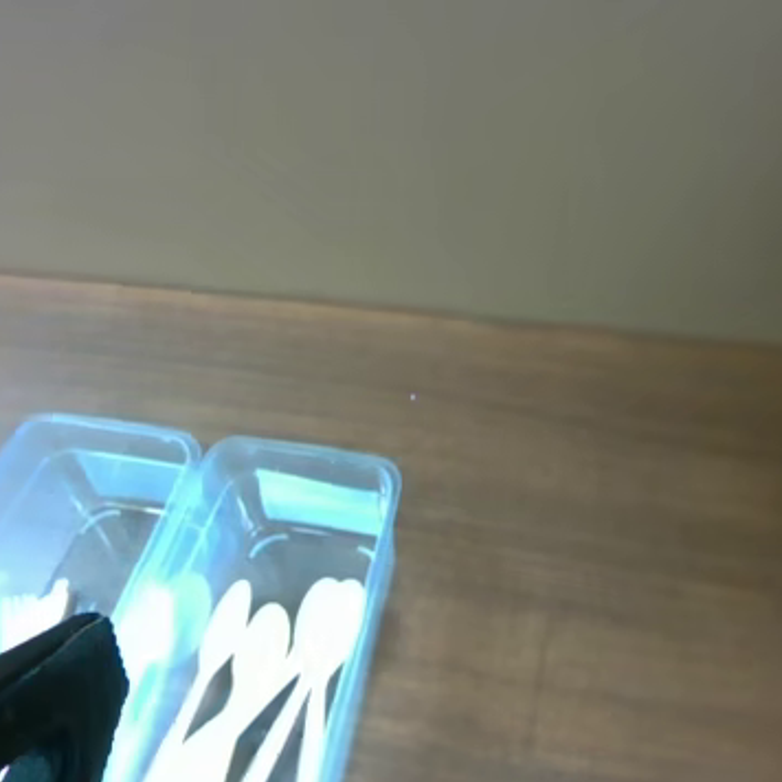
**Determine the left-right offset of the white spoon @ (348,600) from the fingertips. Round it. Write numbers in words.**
Left: three inches

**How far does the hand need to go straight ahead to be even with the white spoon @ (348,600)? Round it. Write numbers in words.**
Twelve inches

